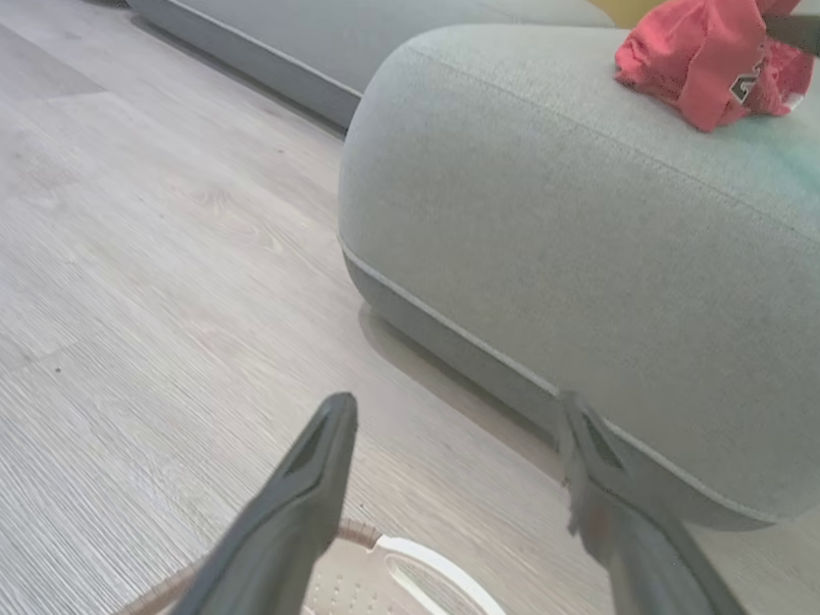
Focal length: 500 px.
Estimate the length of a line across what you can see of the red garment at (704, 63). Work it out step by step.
Actual span ~ 18.2 cm
Edges: (616, 63), (813, 63)
Span in pixels = 813 - 616 = 197 px
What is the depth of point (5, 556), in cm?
37.5
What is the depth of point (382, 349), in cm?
66.2
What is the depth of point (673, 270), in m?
0.403
